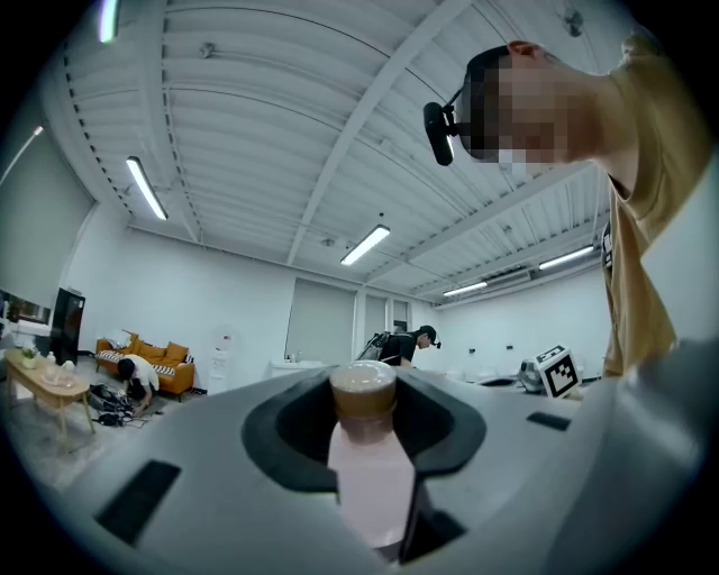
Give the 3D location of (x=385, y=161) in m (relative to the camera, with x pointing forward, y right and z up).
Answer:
(1.391, 0.241, 1.198)

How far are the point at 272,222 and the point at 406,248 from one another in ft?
7.26

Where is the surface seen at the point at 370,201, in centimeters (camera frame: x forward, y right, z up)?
(190.7, 11.5, 102.3)

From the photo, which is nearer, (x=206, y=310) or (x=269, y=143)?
(x=269, y=143)

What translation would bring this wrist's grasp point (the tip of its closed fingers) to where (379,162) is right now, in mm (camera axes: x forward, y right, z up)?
(1298, 170, 1248)

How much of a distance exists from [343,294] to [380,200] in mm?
2527

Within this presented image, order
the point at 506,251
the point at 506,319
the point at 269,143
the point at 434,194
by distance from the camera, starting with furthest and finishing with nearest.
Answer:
the point at 506,319 > the point at 506,251 > the point at 434,194 > the point at 269,143

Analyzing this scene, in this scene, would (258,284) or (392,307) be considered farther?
(392,307)

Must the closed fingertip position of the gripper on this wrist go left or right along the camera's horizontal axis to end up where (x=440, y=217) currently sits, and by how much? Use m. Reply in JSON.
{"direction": "right", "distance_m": 1.072}

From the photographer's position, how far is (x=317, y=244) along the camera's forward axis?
9.343 ft

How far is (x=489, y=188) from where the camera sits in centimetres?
148.9

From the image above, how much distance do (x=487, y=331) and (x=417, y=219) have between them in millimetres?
3957

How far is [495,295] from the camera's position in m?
3.96

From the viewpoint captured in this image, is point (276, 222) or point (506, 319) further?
point (506, 319)

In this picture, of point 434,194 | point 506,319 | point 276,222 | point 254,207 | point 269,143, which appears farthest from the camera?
point 506,319

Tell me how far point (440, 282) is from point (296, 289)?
345.0 cm

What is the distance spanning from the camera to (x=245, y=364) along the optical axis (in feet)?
8.09

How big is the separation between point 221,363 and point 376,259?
10.738 ft

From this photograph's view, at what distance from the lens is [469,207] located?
181.5 centimetres

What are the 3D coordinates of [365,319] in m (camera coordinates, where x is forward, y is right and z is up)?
(4.151, 0.127, -0.821)

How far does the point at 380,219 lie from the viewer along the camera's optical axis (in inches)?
86.88

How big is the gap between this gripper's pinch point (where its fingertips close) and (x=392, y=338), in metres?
1.45

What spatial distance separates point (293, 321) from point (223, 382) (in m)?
1.66

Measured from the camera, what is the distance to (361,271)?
3849 mm

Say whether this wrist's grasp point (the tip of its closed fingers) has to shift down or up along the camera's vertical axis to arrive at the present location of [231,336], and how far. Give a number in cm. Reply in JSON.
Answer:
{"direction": "down", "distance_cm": 77.2}

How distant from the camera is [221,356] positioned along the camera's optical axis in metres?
2.10

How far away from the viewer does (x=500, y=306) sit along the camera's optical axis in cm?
381.5
